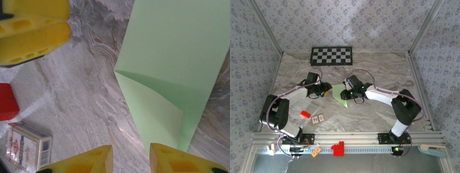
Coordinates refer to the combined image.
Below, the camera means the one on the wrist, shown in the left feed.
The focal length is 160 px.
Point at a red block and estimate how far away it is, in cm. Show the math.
Position in the image: (7, 101)
Edges: (9, 84), (9, 119)
Size in the image = 119 − 84 = 35 px
Physical size ≈ 6.3 cm
Distance from the camera = focal length × physical size / size in the image = 160 × 6.3 / 35 = 28.8 cm
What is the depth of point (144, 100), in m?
0.162
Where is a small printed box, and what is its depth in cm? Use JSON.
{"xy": [27, 148], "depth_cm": 22.8}
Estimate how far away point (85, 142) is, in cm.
20.0
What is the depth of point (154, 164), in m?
0.079
